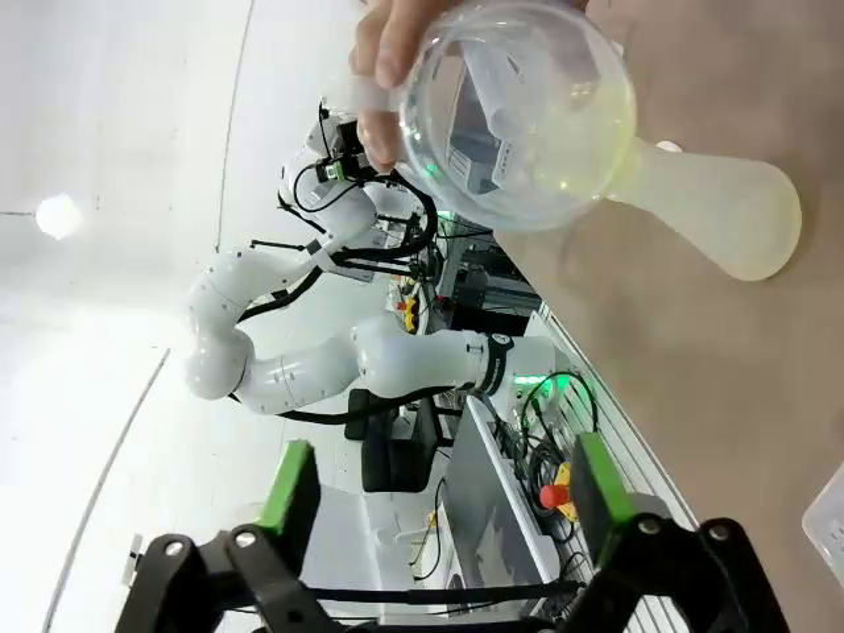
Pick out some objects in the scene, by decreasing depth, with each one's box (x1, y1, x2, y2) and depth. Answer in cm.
black office chair: [346, 389, 452, 493]; 237.6 cm
red emergency stop button: [539, 484, 571, 509]; 69.8 cm

